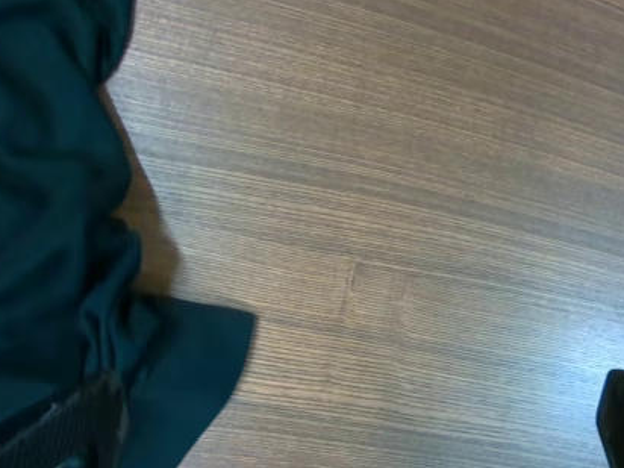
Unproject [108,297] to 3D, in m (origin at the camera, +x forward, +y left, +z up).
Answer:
(0.268, 0.105, -0.033)

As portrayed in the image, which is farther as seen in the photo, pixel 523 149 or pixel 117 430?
pixel 523 149

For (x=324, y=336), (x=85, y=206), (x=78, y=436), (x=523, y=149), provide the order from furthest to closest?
(x=523, y=149), (x=324, y=336), (x=85, y=206), (x=78, y=436)

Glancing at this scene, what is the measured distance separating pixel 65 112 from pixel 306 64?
155 millimetres

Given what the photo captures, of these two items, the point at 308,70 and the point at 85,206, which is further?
the point at 308,70

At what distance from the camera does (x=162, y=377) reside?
0.282 meters

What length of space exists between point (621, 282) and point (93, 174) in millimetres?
380

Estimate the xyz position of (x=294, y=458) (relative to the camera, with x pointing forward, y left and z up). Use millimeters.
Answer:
(318, 10, -142)

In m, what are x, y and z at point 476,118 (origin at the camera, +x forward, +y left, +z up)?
(0.358, -0.124, 0.087)

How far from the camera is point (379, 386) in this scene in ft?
1.081

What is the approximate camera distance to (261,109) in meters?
0.339

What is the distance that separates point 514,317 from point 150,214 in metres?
0.260

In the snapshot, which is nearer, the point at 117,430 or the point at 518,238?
the point at 117,430

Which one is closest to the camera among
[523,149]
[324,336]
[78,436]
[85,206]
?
[78,436]

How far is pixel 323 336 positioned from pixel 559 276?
0.606 feet

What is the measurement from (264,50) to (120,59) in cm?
9.3

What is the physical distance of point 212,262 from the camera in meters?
0.324

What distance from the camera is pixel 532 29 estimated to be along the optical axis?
0.373 m

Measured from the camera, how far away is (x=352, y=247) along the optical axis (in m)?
0.337

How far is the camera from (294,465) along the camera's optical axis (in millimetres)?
318

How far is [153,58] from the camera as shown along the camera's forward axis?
0.333 metres

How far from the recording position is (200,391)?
30.2 centimetres

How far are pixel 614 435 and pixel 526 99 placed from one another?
1.096 ft
